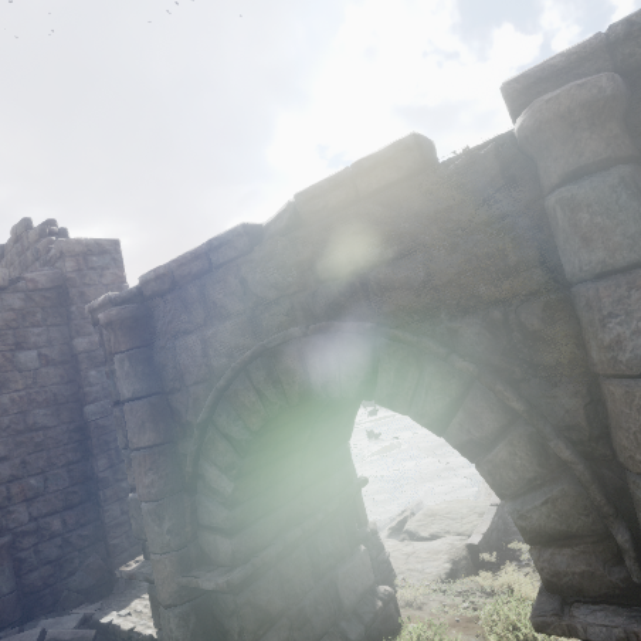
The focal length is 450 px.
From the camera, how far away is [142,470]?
5.96 meters

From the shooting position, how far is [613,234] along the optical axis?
2.66 m

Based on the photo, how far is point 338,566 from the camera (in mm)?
6962

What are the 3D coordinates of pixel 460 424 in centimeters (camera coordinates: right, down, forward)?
(113, 84, 365)

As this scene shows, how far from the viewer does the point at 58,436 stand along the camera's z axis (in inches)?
384

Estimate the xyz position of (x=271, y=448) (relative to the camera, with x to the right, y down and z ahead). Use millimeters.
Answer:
(-583, 1551, 5658)

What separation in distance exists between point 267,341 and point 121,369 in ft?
8.07

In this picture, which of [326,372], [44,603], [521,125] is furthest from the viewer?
[44,603]

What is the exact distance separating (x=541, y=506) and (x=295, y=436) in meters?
3.30

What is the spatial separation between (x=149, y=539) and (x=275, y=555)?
5.19 ft

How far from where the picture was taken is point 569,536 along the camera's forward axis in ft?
10.6

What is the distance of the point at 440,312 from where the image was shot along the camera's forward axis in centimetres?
371

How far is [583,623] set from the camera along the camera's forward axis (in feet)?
9.93

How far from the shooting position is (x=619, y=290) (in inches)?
106

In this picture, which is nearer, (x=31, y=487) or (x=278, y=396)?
(x=278, y=396)

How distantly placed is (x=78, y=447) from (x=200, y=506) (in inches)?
217

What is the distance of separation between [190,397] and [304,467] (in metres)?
1.95

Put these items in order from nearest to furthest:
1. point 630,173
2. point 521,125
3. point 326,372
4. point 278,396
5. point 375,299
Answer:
point 630,173 → point 521,125 → point 375,299 → point 326,372 → point 278,396

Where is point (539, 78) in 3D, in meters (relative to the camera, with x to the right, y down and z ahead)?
(1.54, -1.70, 3.02)

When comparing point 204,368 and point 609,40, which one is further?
point 204,368

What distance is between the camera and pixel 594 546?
3.16 m

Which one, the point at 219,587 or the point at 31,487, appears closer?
the point at 219,587

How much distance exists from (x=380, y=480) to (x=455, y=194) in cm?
2316
